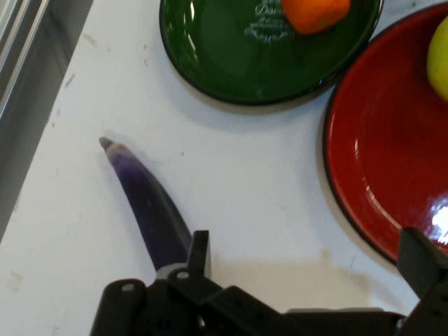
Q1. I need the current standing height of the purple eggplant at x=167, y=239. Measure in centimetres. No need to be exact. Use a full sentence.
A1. In this pose, the height of the purple eggplant at x=167, y=239 is 4 cm.

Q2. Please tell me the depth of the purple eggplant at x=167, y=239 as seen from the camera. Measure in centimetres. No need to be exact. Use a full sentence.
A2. The z-distance from the camera to the purple eggplant at x=167, y=239 is 39 cm.

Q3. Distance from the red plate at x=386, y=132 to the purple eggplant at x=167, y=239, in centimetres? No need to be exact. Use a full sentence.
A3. Measured in 3D, the distance from the purple eggplant at x=167, y=239 to the red plate at x=386, y=132 is 22 cm.

